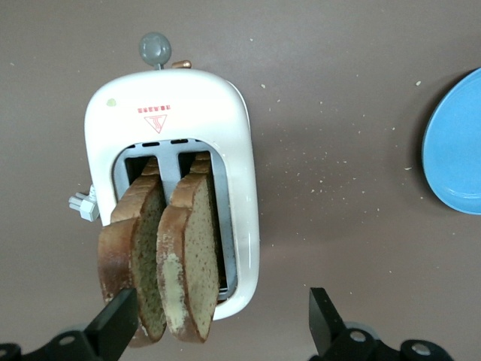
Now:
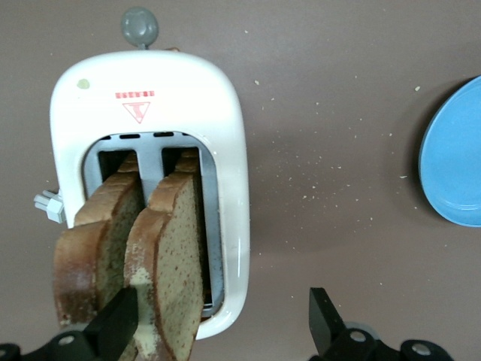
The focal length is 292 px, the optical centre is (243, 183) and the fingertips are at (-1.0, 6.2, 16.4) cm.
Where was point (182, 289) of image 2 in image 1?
[202, 274]
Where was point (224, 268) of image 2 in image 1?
[236, 257]
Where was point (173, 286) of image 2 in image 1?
[195, 270]
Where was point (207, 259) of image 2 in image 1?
[221, 249]
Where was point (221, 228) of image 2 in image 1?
[232, 221]
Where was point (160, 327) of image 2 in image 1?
[188, 304]
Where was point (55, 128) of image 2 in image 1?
[89, 141]
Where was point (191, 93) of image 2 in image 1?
[201, 105]
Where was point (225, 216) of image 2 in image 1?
[235, 211]
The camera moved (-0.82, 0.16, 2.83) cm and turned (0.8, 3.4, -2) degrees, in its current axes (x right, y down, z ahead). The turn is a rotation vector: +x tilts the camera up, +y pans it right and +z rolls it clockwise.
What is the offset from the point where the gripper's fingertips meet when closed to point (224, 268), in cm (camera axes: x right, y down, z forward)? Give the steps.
Same point in image 1: (236, 257)
Lens distortion: small
Without the rotation = (236, 257) rotated by (-0.8, -3.4, 2) degrees = (216, 261)
Shift in x = 216 − 224 = -8 px, too small to triangulate
Estimated depth ≈ 21.6 cm
Right of the camera = (x − centre x) × depth / focal length = (224 − 243) × 21.6 / 292 = -1.4 cm
Down from the camera = (y − centre y) × depth / focal length = (268 − 183) × 21.6 / 292 = 6.3 cm
Offset = (right, down, depth) − fingertips = (-1.4, 6.3, 21.6) − (-1.0, 6.2, 16.4) = (-0.4, 0.1, 5.2) cm
Would the fingertips close on that exact spot? no
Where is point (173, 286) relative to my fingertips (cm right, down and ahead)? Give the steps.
Same point in image 1: (195, 270)
Lens distortion: small, but there's too little parallax to triangulate reliably
Estimated depth ≈ 16.3 cm
Right of the camera = (x − centre x) × depth / focal length = (173 − 243) × 16.3 / 292 = -3.9 cm
Down from the camera = (y − centre y) × depth / focal length = (286 − 183) × 16.3 / 292 = 5.7 cm
Offset = (right, down, depth) − fingertips = (-3.9, 5.7, 16.3) − (-1.0, 6.2, 16.4) = (-2.9, -0.5, -0.1) cm
Would the fingertips close on that exact spot? maybe
